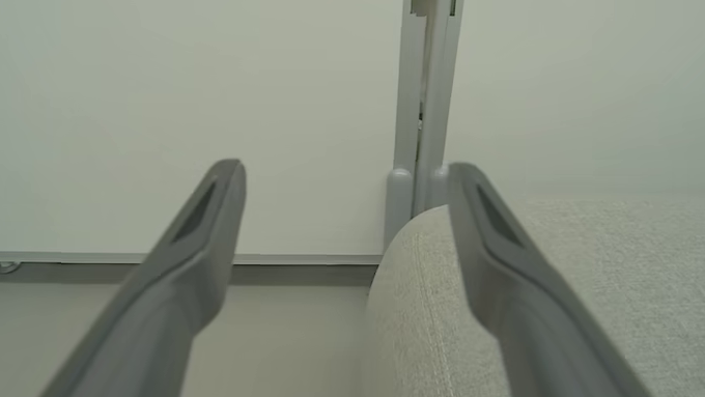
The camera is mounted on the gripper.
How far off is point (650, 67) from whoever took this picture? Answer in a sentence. The camera sees point (650, 67) at a depth of 692 mm.
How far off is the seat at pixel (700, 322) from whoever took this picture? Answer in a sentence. The camera sees the seat at pixel (700, 322) at a depth of 328 mm.
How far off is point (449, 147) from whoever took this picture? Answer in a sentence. The camera sees point (449, 147) at a depth of 743 mm.
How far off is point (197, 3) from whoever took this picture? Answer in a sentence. The camera sees point (197, 3) at a depth of 630 mm.
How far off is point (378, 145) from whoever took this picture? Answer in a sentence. The camera sees point (378, 145) at a depth of 742 mm.
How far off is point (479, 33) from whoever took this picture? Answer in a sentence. The camera sees point (479, 33) at a depth of 663 mm.
